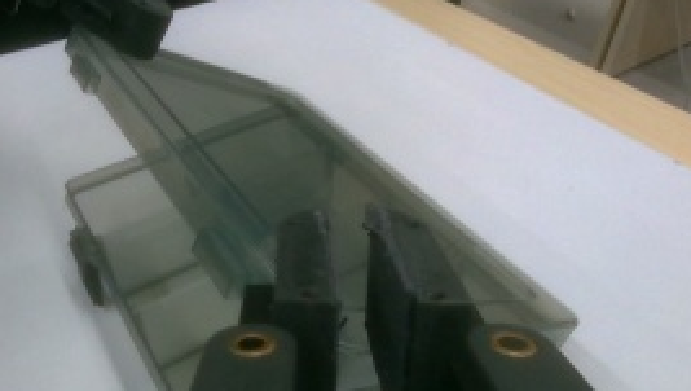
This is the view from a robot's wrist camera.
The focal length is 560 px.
Between the point at (443, 340) and the point at (63, 143), the nearer to the camera turns out to be the point at (443, 340).
Ranking the point at (454, 9) and the point at (679, 301) by depth, the farther comes out as the point at (454, 9).
In this image, the depth of the point at (3, 187) is roughly 13 inches.
Of the point at (275, 60) and the point at (91, 252), the one in front from the camera's view is the point at (91, 252).
Between the point at (63, 143) and the point at (91, 252), the distance is 6 inches.
